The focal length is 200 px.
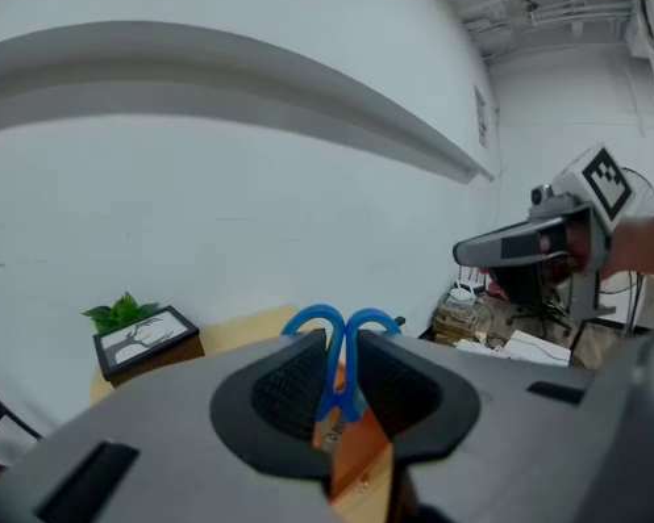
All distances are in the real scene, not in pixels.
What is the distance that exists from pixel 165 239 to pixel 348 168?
0.65 metres

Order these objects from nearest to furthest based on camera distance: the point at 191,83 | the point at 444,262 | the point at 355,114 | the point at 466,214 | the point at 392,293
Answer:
the point at 191,83 → the point at 355,114 → the point at 392,293 → the point at 444,262 → the point at 466,214

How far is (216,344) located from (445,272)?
5.504 ft

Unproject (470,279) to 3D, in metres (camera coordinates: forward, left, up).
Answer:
(1.719, -1.427, -0.217)

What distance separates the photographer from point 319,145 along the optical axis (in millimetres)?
615

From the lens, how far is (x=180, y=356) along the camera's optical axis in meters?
0.35

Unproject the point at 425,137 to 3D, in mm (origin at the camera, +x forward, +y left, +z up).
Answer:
(875, -538, 673)

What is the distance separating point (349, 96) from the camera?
553 mm

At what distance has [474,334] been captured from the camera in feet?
4.30

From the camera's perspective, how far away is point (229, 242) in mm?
542

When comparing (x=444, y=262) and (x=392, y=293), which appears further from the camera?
(x=444, y=262)

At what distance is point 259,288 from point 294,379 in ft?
1.93

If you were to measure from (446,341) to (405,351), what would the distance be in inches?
68.33

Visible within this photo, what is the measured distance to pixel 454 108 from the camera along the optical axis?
2.850 feet

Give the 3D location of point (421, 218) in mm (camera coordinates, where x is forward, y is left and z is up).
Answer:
(1112, -580, 253)

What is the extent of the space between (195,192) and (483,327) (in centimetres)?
207.1

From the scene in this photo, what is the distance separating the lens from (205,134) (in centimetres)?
42.2

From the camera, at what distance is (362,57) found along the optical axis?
443mm

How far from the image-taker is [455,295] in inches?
59.57

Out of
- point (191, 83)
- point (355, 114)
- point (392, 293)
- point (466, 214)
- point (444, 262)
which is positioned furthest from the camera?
point (466, 214)

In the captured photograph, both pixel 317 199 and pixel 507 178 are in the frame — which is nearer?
pixel 317 199

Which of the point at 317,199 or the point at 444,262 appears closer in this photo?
the point at 317,199

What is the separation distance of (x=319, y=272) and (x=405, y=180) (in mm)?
673
